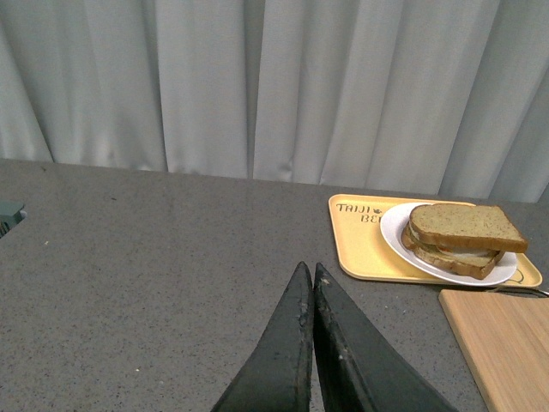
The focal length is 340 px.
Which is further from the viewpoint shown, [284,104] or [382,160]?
[382,160]

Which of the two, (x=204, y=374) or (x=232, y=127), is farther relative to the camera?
(x=232, y=127)

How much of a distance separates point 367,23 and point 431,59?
0.133m

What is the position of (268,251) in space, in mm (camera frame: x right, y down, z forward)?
(-10, 63, 545)

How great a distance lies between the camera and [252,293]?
0.468m

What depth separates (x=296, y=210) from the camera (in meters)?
0.652

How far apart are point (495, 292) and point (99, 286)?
563mm

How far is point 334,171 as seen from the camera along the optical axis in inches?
28.03

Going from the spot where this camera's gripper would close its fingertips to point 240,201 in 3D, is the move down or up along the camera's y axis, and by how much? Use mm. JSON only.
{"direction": "up", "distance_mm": 37}

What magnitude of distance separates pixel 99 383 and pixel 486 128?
0.747m

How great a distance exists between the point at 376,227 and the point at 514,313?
0.238m

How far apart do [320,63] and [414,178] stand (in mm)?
309

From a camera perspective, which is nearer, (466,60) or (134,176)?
(466,60)

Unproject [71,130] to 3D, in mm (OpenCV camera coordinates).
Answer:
(-431, -171, 723)

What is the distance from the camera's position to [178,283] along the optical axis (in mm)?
474

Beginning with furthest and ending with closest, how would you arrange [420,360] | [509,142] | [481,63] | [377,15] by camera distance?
1. [509,142]
2. [481,63]
3. [377,15]
4. [420,360]

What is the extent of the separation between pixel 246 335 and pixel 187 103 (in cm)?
45.6

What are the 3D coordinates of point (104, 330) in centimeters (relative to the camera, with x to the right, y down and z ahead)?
(-20.2, 14.1, 40.4)

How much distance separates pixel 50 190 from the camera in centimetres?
66.0

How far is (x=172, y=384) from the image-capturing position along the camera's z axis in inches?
13.90

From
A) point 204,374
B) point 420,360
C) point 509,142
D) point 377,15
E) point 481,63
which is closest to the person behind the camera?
point 204,374

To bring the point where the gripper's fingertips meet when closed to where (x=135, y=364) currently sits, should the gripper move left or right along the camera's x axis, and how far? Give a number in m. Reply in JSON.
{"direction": "left", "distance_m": 0.160}

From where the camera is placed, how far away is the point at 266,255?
1.761 feet

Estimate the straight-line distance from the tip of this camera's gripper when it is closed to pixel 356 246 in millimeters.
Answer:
480

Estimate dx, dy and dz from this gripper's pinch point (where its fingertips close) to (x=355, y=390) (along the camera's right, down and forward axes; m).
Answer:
(0.004, 0.014, -0.041)

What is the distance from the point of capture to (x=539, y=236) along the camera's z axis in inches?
24.74

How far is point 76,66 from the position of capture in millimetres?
645
